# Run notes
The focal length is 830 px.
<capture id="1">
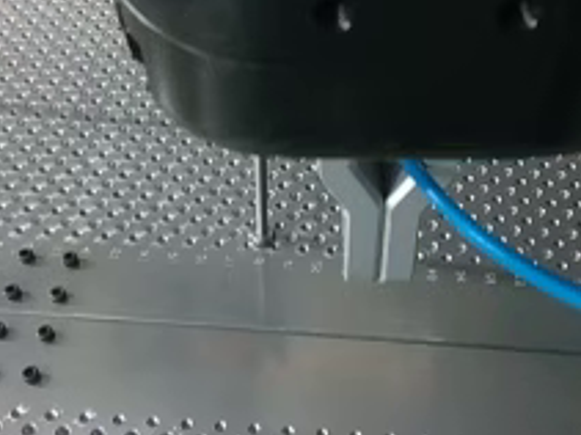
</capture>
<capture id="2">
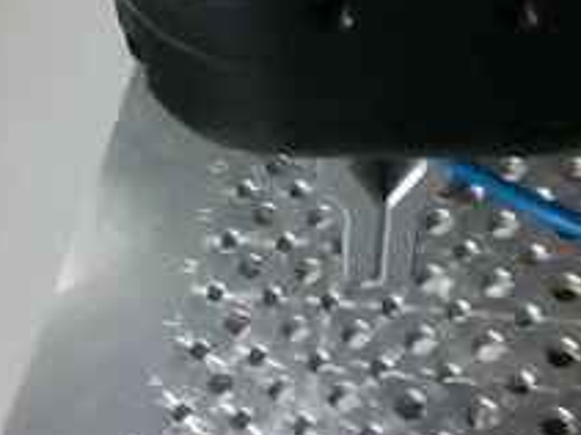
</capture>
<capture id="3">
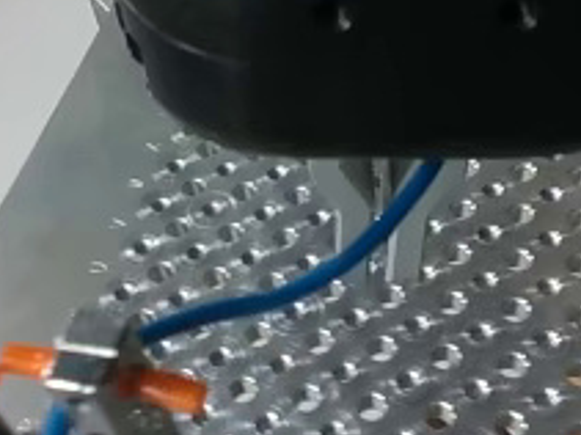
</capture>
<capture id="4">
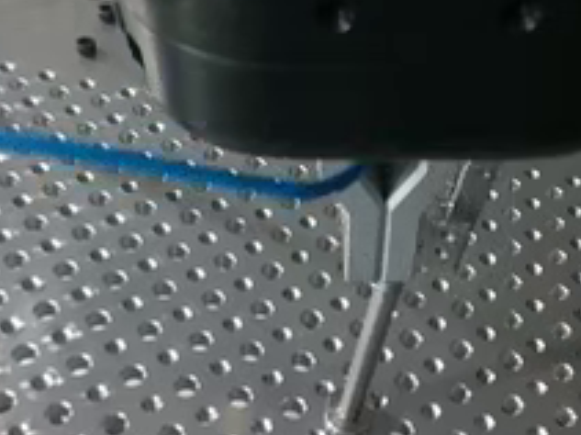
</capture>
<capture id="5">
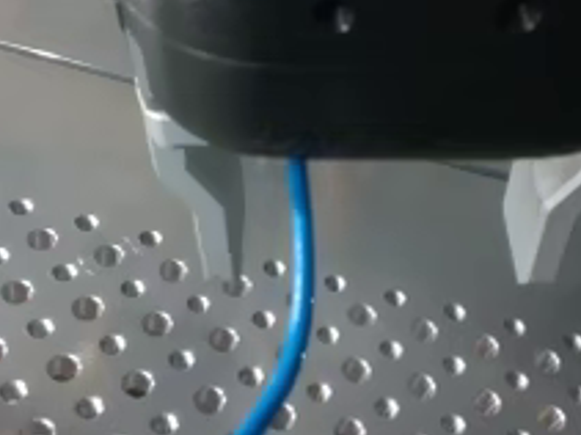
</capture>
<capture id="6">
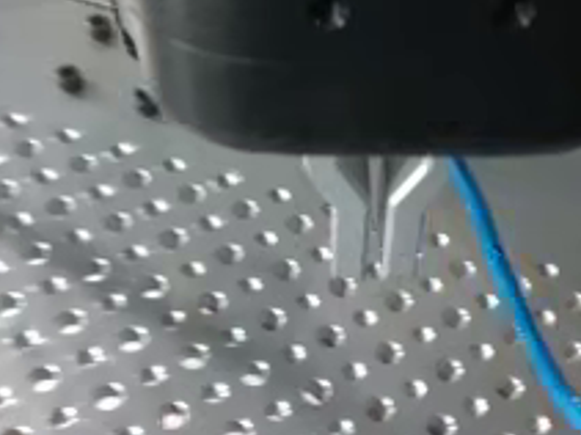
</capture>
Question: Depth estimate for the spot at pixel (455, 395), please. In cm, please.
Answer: 26.7

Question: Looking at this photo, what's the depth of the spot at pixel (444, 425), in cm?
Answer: 26.1

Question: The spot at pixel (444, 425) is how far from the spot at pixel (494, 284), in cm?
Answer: 5.7

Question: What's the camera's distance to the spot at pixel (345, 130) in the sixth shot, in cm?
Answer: 9.1

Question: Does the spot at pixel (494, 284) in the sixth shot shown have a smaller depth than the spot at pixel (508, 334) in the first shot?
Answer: yes

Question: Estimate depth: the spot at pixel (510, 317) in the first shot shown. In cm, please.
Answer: 54.9

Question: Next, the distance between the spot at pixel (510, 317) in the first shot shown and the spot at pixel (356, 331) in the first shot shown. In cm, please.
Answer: 10.3

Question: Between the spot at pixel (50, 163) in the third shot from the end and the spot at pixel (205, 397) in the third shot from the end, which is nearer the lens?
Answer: spot at pixel (205, 397) in the third shot from the end

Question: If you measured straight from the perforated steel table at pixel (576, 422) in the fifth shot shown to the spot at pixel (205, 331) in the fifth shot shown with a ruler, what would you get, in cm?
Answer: 11.4

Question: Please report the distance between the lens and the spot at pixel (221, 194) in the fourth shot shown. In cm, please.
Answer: 37.1

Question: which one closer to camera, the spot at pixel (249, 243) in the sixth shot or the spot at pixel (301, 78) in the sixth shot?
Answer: spot at pixel (301, 78) in the sixth shot

